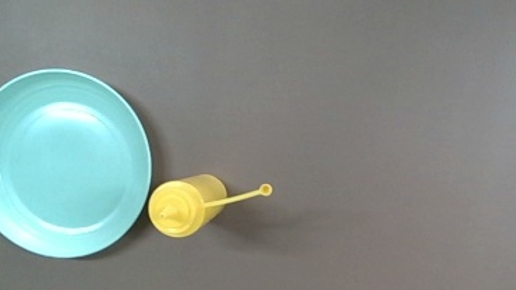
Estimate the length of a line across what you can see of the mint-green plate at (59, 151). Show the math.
Real size ≈ 19.8 cm
Edges: (59, 70), (59, 257)
Size in pixels = 257 - 70 = 187 px
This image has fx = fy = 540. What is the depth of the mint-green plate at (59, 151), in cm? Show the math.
Depth = focal length * real size / size in pixels = 540 * 19.8 / 187 = 57.2 cm
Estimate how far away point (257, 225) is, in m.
0.593
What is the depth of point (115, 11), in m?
0.572
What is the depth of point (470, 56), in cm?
56.4
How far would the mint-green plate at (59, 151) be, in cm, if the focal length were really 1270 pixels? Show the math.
Depth = focal length * real size / size in pixels = 1270 * 19.8 / 187 = 134.5 cm
